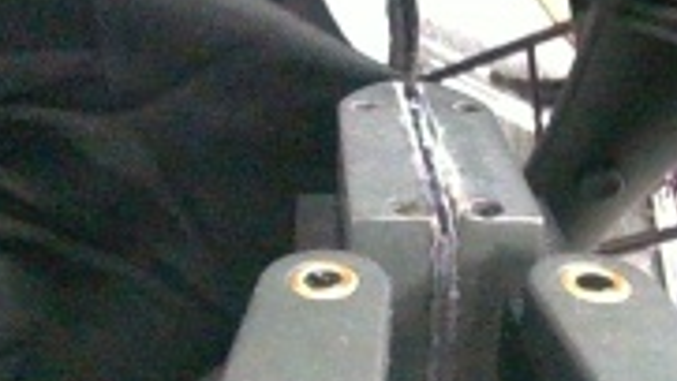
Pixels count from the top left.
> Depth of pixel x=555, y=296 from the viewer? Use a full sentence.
In this image, the depth of pixel x=555, y=296 is roughly 7.3 centimetres.
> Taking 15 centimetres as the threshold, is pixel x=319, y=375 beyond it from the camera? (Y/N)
N
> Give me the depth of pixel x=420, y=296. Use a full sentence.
Seen from the camera, pixel x=420, y=296 lies at a depth of 8.5 centimetres.
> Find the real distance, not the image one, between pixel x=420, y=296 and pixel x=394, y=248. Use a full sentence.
The estimated distance from pixel x=394, y=248 to pixel x=420, y=296 is 0.6 centimetres.
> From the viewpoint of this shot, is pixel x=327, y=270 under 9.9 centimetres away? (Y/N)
Y
